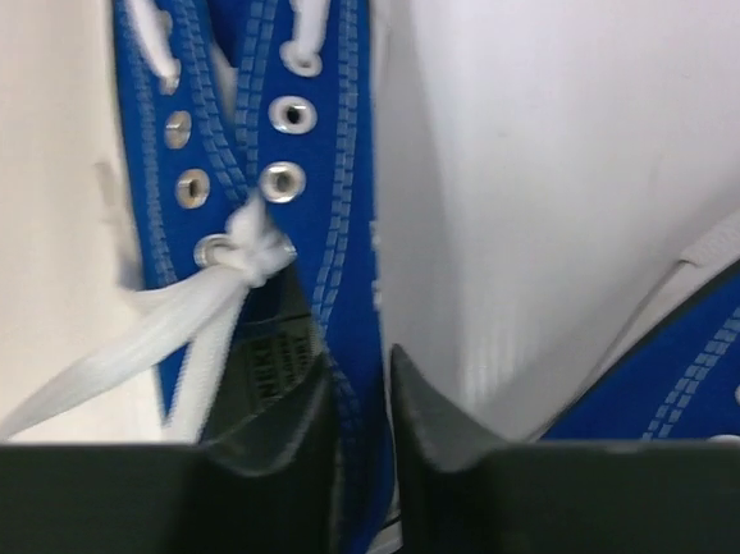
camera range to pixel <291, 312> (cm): 13
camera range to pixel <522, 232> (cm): 17
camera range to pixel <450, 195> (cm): 17
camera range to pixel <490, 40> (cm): 17
